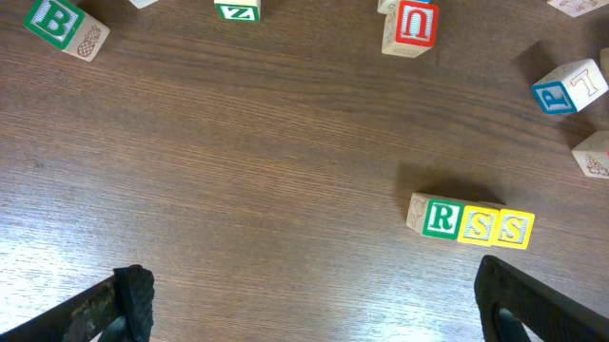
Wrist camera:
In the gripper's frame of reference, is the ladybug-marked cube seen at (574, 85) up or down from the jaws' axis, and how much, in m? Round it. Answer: Up by 0.03 m
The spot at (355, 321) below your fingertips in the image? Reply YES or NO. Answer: YES
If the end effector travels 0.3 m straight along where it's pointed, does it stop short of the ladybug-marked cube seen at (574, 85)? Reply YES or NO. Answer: NO
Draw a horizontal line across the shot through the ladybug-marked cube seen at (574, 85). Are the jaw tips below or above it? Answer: Below
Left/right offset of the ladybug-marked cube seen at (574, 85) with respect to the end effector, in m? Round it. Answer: Right by 0.21 m
